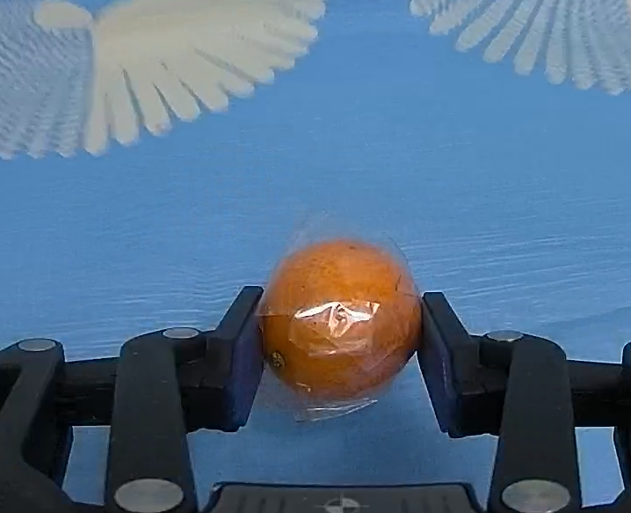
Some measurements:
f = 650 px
- How much extra distance from the camera does the spot at pixel <245, 51> have compared with the spot at pixel <497, 181>?
1. 0.3 inches 2. 2.7 inches 3. 0.6 inches 4. 1.3 inches
- 2
- The spot at pixel <150, 9> — depth?
1. 6.2 inches 2. 13.4 inches 3. 29.1 inches 4. 2.8 inches
- 2
- what depth is the spot at pixel <562, 378> at
1. 3.3 inches 2. 1.7 inches
- 1
- How far back from the lens is the spot at pixel <124, 463>?
1. 4.6 inches 2. 2.7 inches
- 2
- Work out whether the spot at pixel <411, 109> or the spot at pixel <20, 9> is the more distant one.
1. the spot at pixel <411, 109> 2. the spot at pixel <20, 9>
- 2
- Taking depth into account, what's the distance between the spot at pixel <411, 109> and the spot at pixel <124, 463>?
1. 1.3 inches 2. 2.5 inches 3. 9.1 inches 4. 4.8 inches
- 3
